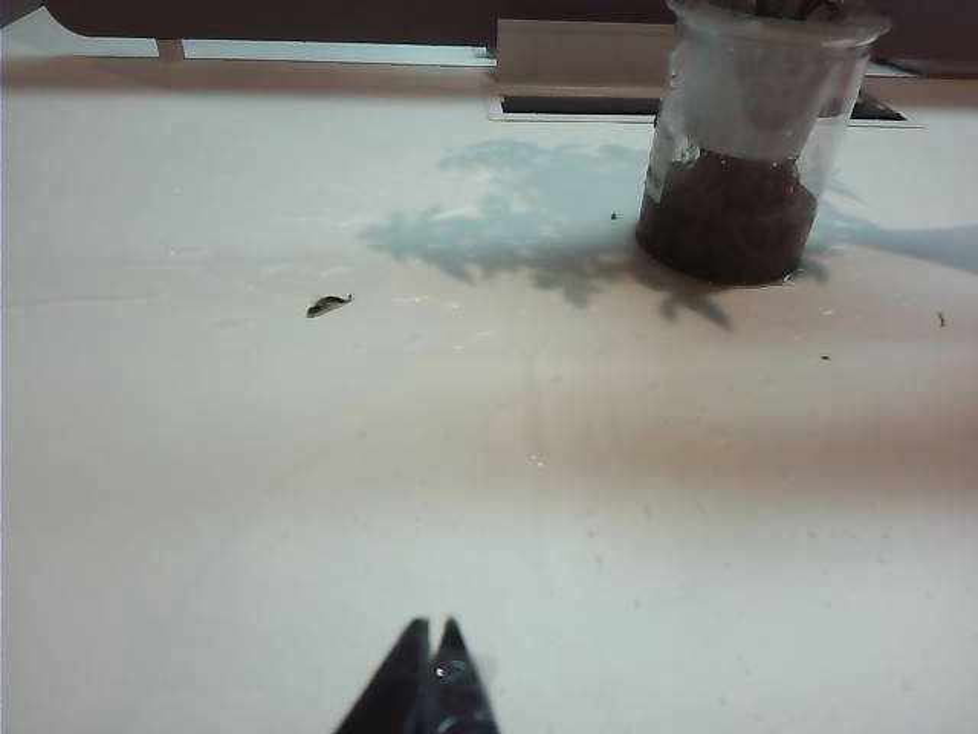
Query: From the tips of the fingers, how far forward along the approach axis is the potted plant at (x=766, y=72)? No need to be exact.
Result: 30 cm from the fingertips.
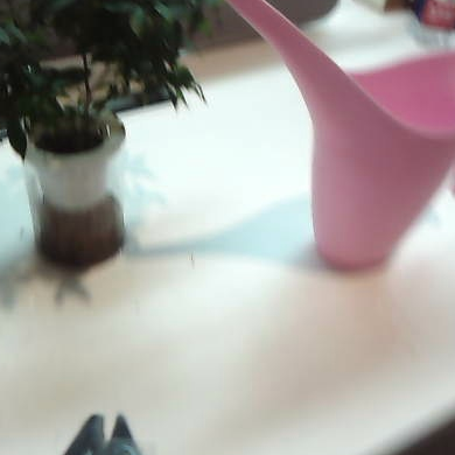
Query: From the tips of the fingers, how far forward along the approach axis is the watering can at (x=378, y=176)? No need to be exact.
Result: 37 cm from the fingertips.
